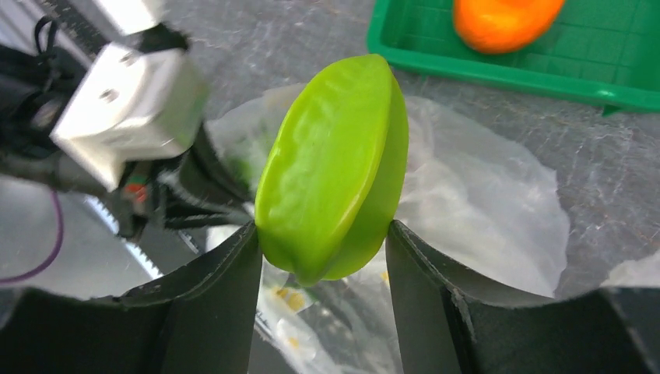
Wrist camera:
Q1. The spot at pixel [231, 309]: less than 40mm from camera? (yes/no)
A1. no

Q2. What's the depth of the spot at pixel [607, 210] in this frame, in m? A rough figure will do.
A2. Estimated at 0.28m.

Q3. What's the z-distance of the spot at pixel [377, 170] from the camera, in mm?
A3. The spot at pixel [377, 170] sits about 120mm away.

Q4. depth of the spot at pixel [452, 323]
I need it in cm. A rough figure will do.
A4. Estimated at 7cm.

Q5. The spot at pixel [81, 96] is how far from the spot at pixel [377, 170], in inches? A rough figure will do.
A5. My estimate is 5in.

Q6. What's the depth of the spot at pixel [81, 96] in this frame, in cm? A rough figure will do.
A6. 14cm from the camera.

